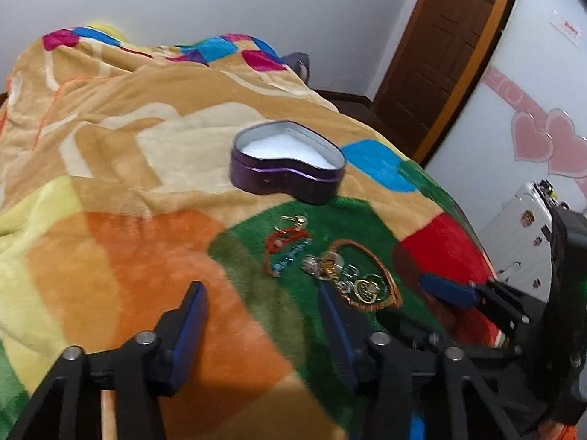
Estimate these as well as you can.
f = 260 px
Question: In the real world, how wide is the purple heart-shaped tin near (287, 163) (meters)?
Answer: 0.095 meters wide.

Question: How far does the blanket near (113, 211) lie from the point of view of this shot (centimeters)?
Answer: Approximately 15.8 centimeters.

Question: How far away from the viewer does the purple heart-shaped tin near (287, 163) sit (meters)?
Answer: Close to 0.206 meters.

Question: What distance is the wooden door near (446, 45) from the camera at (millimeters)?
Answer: About 1171 millimeters.

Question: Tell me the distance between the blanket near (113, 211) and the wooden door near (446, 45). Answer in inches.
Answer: Close to 82.7 inches.

